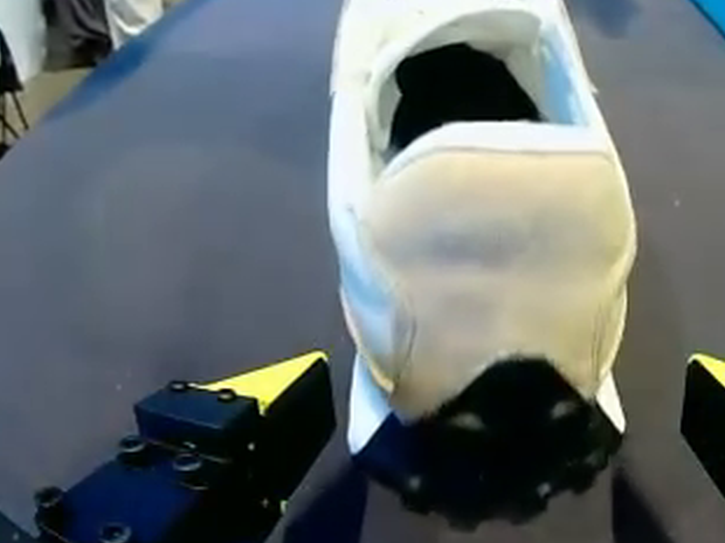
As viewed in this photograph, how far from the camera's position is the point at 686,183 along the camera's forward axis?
0.748ft

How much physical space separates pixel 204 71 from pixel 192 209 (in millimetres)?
177

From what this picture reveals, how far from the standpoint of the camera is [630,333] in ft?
0.585

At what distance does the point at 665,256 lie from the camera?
199mm

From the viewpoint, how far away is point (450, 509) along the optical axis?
0.490 feet

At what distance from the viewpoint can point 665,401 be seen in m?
0.156

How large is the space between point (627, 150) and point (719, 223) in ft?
0.242

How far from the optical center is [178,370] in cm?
19.7

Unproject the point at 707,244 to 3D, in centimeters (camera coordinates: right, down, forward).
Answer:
(16.7, -0.8, 19.8)

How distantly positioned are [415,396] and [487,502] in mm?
72

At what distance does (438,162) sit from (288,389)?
0.196 ft

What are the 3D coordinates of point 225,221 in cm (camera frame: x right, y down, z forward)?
(-7.3, -2.4, 25.3)

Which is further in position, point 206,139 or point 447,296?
point 206,139

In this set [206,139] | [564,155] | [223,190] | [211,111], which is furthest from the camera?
[211,111]

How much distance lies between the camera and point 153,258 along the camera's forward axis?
0.240 meters

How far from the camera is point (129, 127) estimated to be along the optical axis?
331mm

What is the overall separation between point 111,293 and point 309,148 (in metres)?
0.142

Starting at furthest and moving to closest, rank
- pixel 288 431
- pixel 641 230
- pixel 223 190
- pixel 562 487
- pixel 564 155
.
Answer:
pixel 223 190
pixel 641 230
pixel 562 487
pixel 288 431
pixel 564 155

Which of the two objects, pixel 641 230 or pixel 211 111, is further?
pixel 211 111

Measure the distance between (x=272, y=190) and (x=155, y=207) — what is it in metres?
0.073

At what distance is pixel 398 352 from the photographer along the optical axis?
10.1 centimetres

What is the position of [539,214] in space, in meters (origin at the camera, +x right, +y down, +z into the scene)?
(0.030, -0.010, 0.081)
